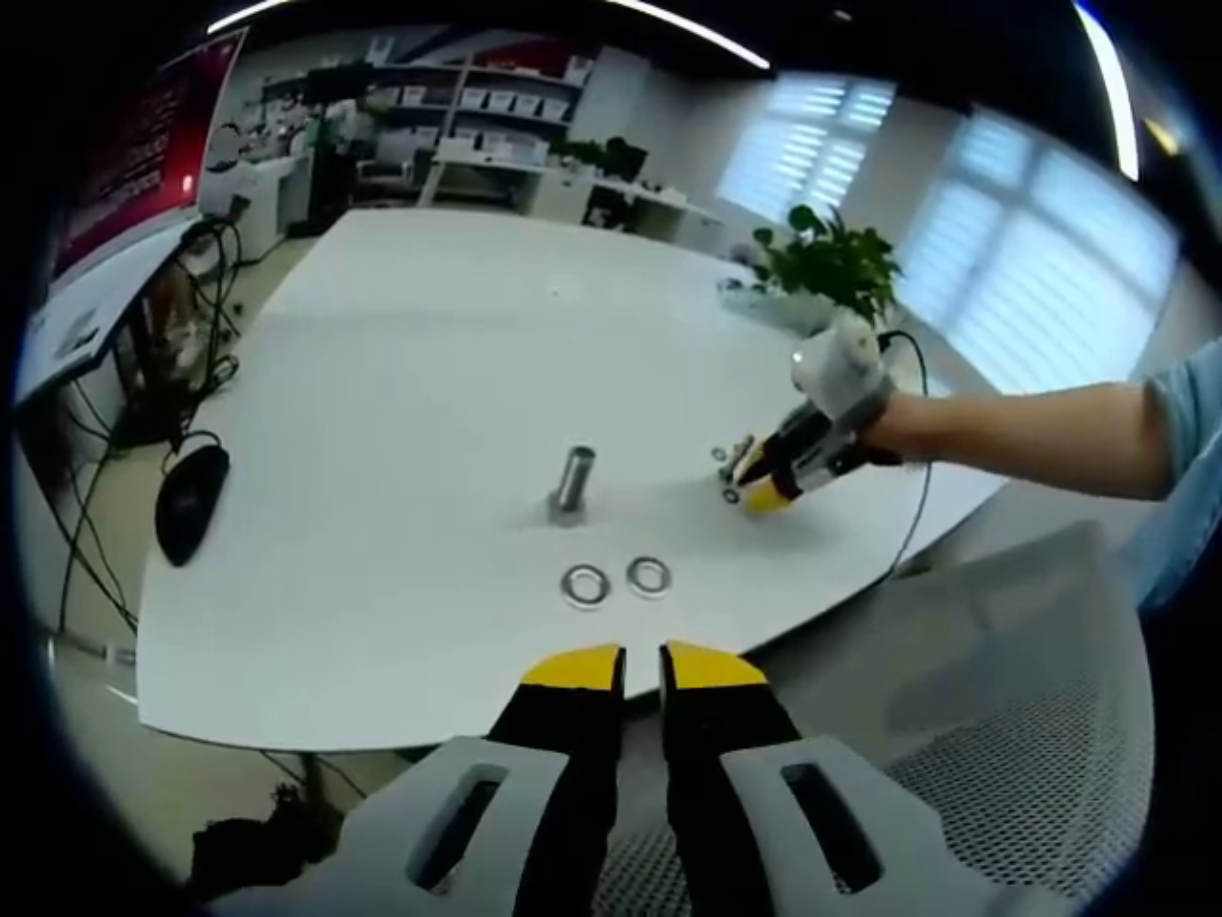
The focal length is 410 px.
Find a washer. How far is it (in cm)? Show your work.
Position in the image: (579, 574)
Opposite edges: (568, 569), (602, 603)
Span in pixels = sqrt((602 - 568)^2 + (603 - 569)^2) = 48 px
Real span ≈ 3.5 cm
Distance from the camera = focal length * real span / span in pixels = 410 * 3.5 / 48 = 29.9 cm
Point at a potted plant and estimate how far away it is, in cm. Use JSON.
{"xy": [829, 268], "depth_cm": 82.6}
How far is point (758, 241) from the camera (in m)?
0.929
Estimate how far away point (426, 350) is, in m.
0.415
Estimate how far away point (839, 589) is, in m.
0.365
